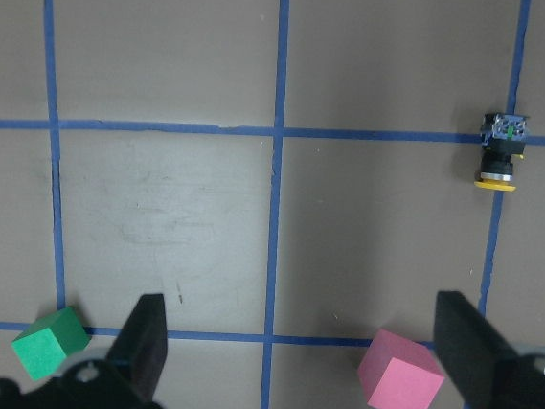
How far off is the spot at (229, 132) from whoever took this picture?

Approximately 467 millimetres.

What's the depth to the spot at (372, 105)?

Approximately 460 millimetres.

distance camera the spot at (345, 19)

Approximately 442 millimetres.

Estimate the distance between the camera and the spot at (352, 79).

Approximately 455 millimetres.

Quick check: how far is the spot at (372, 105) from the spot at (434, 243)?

Approximately 166 millimetres.

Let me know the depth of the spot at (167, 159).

Approximately 474 millimetres.

